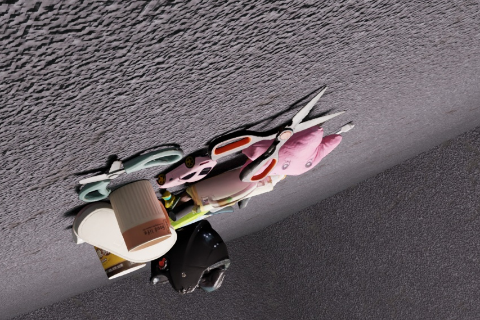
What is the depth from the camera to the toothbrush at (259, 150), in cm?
100.1
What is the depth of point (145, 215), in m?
0.872
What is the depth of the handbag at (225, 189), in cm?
102.5
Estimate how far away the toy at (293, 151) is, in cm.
93.2
